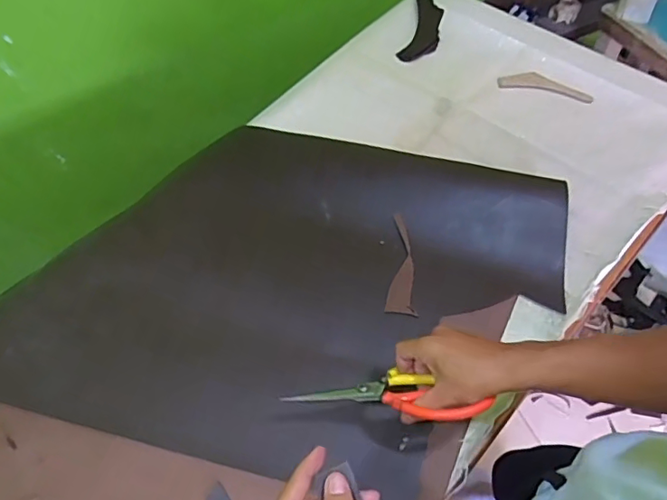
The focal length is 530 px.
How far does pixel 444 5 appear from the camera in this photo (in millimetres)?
1024

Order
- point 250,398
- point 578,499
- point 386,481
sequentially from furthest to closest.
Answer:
point 250,398
point 386,481
point 578,499

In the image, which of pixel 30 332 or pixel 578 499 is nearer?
pixel 578 499

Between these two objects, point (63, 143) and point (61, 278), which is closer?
point (61, 278)

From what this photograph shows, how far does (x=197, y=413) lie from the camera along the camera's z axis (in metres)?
0.612

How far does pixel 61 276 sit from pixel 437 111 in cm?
62.7

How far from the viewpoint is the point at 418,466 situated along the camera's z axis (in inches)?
22.70

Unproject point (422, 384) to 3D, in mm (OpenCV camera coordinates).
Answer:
(94, 142, 549)

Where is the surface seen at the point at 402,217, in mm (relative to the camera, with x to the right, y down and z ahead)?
(98, -46, 749)

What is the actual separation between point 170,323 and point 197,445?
0.655 ft

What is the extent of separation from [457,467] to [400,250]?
0.957ft

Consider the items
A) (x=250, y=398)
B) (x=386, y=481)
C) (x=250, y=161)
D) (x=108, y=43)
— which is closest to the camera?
(x=386, y=481)

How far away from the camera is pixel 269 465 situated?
0.581 metres

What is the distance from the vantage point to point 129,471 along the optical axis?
0.590 m

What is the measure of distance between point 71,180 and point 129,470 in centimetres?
98.0

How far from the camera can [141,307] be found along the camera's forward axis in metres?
0.739

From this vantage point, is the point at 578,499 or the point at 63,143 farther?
the point at 63,143

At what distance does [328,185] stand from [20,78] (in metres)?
0.781

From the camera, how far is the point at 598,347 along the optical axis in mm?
459

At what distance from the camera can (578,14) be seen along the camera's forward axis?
1.771 metres

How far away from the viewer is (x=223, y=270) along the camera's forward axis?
0.758 m

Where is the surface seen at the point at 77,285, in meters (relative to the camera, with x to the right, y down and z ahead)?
(-0.348, 0.050, 0.731)

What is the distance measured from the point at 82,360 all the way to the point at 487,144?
655 millimetres
